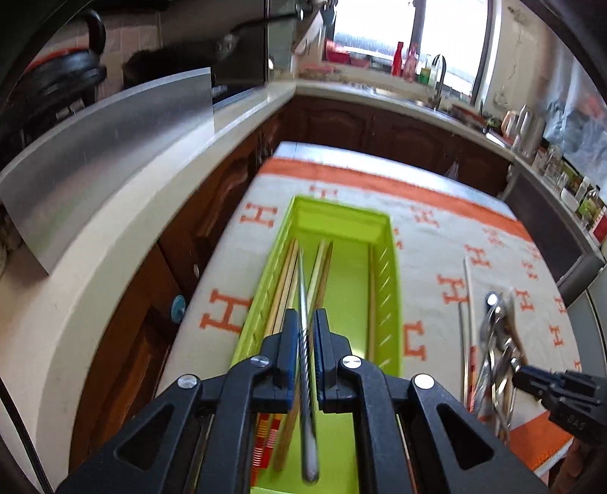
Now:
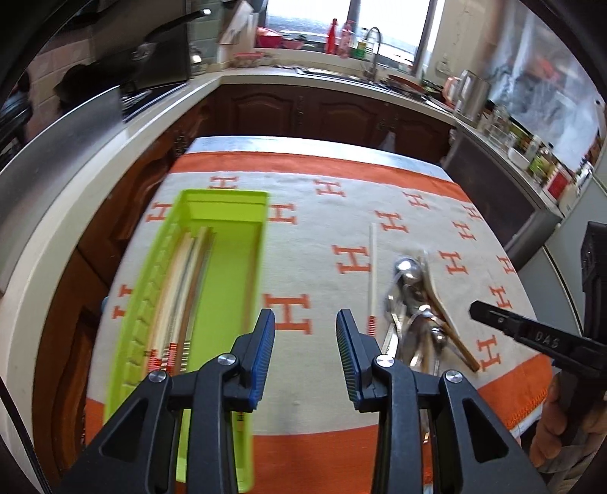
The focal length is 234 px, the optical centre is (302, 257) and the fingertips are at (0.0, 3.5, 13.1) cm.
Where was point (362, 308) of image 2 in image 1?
[465, 338]
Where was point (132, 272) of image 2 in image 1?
[227, 277]
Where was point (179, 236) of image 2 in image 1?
[289, 244]
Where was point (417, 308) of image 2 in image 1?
[505, 341]
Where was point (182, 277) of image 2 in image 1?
[297, 292]
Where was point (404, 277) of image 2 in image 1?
[495, 311]
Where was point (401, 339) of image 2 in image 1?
[495, 368]
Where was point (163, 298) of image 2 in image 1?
[276, 312]
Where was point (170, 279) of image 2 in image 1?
[282, 291]
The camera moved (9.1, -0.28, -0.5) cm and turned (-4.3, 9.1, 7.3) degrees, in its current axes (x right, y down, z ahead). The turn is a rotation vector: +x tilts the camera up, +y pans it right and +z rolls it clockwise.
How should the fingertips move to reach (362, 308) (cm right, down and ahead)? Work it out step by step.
In image 1: (465, 338)
Lens distortion: too large to triangulate
Estimated depth ≈ 24.3 cm
Right of the camera ≈ 6.5 cm
Down from the camera ≈ 5.5 cm
From the fingertips = (right, down, depth) − fingertips = (6.5, 5.5, 24.3) − (0.0, 3.5, 13.1) = (6.5, 2.0, 11.2) cm
Between the fingers? no
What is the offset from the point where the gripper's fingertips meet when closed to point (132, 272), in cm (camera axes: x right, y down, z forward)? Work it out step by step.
In image 1: (227, 277)
Lens distortion: too large to triangulate
Estimated depth ≈ 22.6 cm
Right of the camera ≈ -20.4 cm
Down from the camera ≈ 1.8 cm
From the fingertips = (right, down, depth) − fingertips = (-20.4, 1.8, 22.6) − (0.0, 3.5, 13.1) = (-20.4, -1.7, 9.5) cm
Between the fingers? no
